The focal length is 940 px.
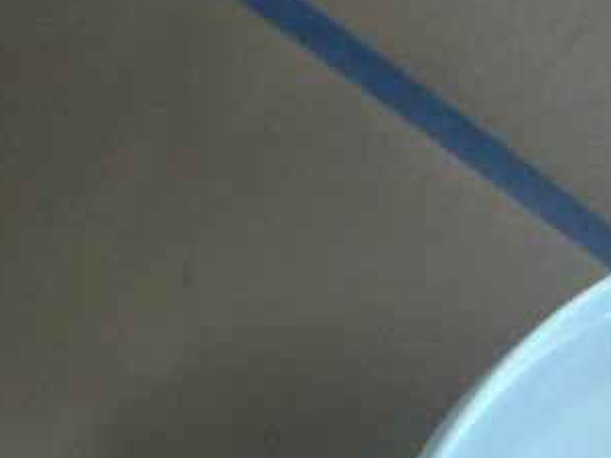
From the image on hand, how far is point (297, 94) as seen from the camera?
0.224m

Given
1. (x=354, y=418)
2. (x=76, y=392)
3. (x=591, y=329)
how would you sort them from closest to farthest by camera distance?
(x=591, y=329), (x=76, y=392), (x=354, y=418)

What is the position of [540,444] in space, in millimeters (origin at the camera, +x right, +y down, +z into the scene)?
(44, 40, 176)

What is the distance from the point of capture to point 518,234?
24.2 centimetres

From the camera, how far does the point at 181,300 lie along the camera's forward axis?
212 millimetres

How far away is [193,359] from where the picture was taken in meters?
0.213

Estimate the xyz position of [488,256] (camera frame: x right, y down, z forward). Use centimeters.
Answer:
(4.6, 0.7, 23.9)

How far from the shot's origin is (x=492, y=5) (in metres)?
0.243

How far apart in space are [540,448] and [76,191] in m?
0.110

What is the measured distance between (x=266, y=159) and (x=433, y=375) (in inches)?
2.65

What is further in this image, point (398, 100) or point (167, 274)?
point (398, 100)

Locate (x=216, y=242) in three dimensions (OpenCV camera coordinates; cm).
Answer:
(-2.0, 0.3, 21.6)

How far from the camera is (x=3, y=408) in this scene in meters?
0.198

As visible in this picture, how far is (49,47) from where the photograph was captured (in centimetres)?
20.5

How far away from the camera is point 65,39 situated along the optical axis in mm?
206

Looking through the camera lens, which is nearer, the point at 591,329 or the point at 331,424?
the point at 591,329

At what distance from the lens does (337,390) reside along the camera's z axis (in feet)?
0.735

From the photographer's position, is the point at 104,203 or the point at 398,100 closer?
the point at 104,203

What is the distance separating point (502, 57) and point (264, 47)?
0.205 feet

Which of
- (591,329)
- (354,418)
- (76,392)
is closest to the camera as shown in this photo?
(591,329)

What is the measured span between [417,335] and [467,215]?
0.033 metres

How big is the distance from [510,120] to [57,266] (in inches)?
4.65
